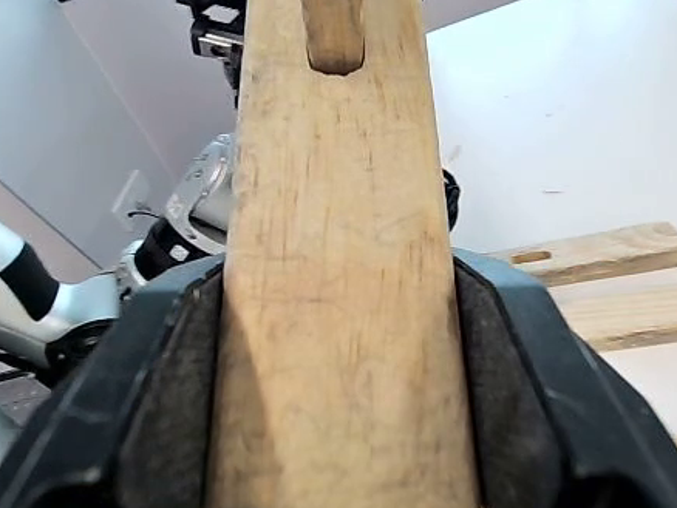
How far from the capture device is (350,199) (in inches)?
3.60

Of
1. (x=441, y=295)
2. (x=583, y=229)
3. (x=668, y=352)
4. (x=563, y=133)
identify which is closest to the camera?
(x=441, y=295)

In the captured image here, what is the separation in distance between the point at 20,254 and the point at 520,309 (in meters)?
0.354

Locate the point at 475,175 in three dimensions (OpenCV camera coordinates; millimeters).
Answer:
(157, -91, 540)

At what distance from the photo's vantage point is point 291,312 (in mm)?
82

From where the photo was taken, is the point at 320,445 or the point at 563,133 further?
the point at 563,133

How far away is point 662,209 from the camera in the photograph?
1.367 ft

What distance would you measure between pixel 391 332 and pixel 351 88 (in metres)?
0.054

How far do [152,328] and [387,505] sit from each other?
0.043m

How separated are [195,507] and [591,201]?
469mm

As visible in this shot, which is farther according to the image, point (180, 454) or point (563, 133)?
point (563, 133)

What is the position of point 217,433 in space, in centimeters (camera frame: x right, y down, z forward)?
(-2.0, 2.9, 7.6)

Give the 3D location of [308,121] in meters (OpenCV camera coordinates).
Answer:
(-0.006, -0.028, 0.098)

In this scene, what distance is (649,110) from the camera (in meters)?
0.526

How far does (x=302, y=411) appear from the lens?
75 millimetres

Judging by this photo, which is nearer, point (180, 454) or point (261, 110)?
point (180, 454)

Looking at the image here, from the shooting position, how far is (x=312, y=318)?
8.2 centimetres

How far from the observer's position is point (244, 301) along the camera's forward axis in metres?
0.083

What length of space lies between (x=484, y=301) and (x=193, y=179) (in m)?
0.261

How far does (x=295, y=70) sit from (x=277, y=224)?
0.124ft

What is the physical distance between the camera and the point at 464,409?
0.253 feet

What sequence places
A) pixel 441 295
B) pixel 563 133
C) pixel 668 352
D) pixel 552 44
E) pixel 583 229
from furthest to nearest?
pixel 552 44 > pixel 563 133 > pixel 583 229 > pixel 668 352 > pixel 441 295

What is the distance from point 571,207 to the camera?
17.84 inches
